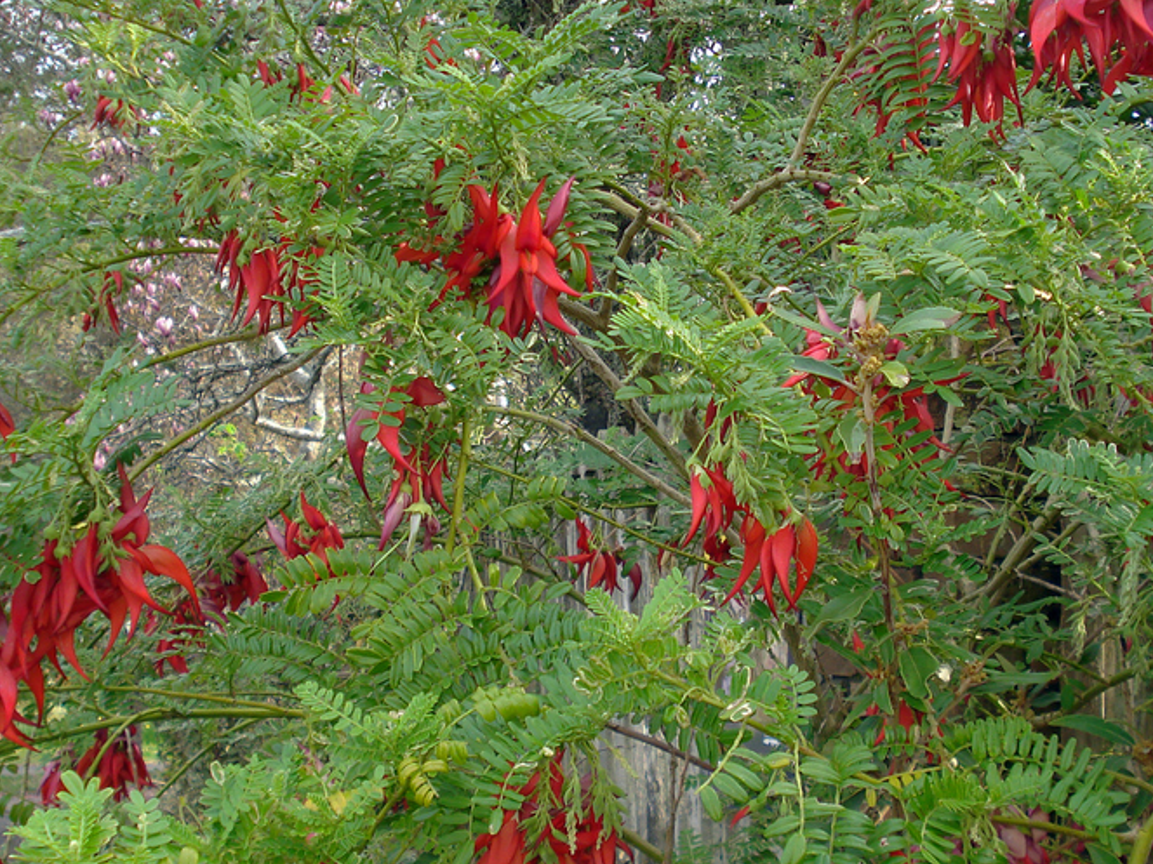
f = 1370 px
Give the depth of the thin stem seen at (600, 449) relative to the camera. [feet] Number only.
4.4

